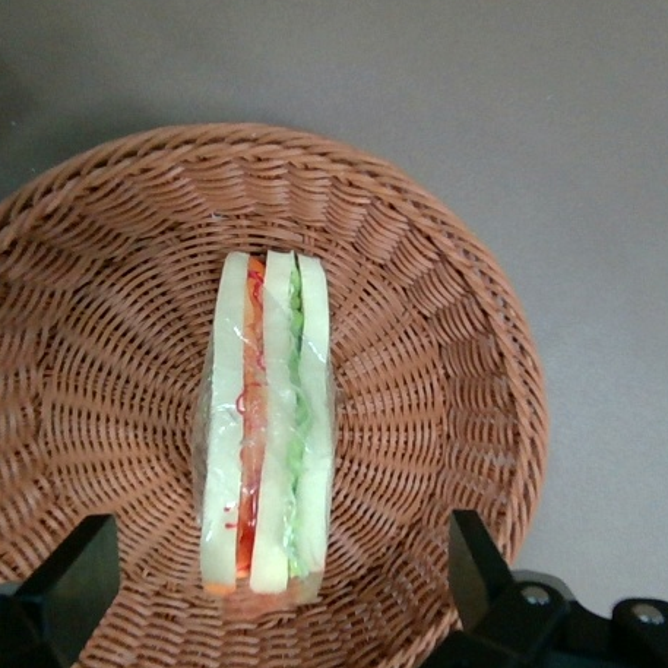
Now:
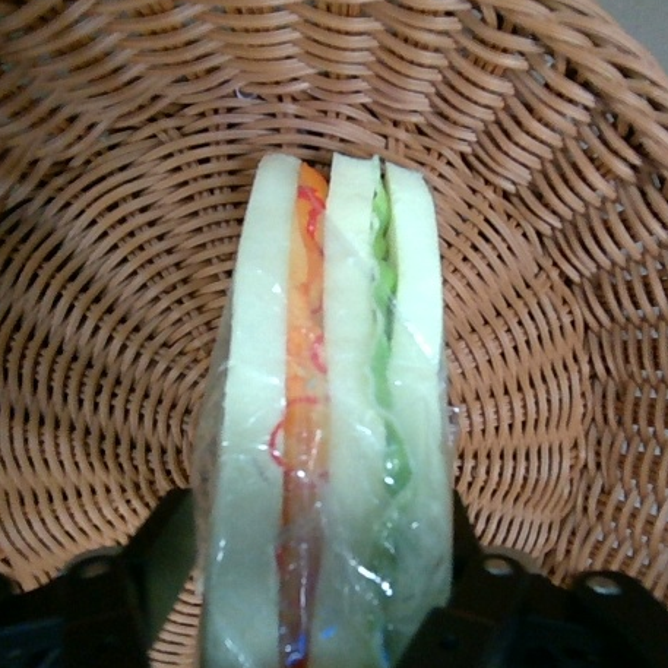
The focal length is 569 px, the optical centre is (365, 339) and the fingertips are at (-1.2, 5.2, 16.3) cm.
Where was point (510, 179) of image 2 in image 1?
[380, 257]
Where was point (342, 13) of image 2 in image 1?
[266, 179]
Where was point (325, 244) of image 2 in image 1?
[263, 302]
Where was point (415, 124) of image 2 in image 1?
[321, 227]
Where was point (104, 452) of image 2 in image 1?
[137, 436]
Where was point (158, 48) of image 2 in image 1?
[165, 199]
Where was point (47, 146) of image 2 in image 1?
[101, 252]
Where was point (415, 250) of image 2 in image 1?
[314, 304]
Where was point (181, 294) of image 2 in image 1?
[182, 335]
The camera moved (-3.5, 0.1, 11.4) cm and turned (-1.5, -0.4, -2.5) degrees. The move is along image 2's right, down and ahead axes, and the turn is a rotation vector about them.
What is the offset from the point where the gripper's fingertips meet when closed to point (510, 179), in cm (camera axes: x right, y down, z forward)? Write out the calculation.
Same point in image 1: (380, 257)
Lens distortion: small
With the camera's turn undone = (380, 257) rotated by (1.5, 0.4, 2.5) degrees = (388, 243)
Shift in x = 388 - 510 = -122 px
Pixels from centre = 388 - 365 = 23 px
Depth = (focal length × move right - pixels from centre × move ahead) / shift = (569 × (-3.5) - 23 × 11.4) / (-122) = (-1991.5 - 262.2) / (-122) = -2253.7 / (-122) = 18.5 cm
Right of the camera = (x - centre x) × depth / focal length = (510 - 365) × 18.5 / 569 = 4.7 cm
Down from the camera = (y - centre y) × depth / focal length = (179 - 339) × 18.5 / 569 = -5.2 cm
From the fingertips = (right, down, depth) - fingertips = (4.7, -5.2, 18.5) - (-1.2, 5.2, 16.3) = (5.9, -10.4, 2.2) cm
Between the fingers? no
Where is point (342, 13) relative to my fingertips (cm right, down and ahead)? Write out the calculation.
Same point in image 1: (266, 179)
Lens distortion: small
With the camera's turn undone = (266, 179) rotated by (1.5, 0.4, 2.5) degrees = (277, 159)
Shift in y = 159 - 13 = 146 px
Pixels from centre = 159 - 339 = -180 px
Depth = (focal length × move down - pixels from centre × move ahead) / shift = (569 × 0.1 - (-180) × 11.4) / 146 = (56.9 - (-2052)) / 146 = 2108.9 / 146 = 14.4 cm
Right of the camera = (x - centre x) × depth / focal length = (342 - 365) × 14.4 / 569 = -0.6 cm
Down from the camera = (y - centre y) × depth / focal length = (13 - 339) × 14.4 / 569 = -8.3 cm
From the fingertips = (right, down, depth) - fingertips = (-0.6, -8.3, 14.4) - (-1.2, 5.2, 16.3) = (0.6, -13.5, -1.9) cm
Between the fingers? no
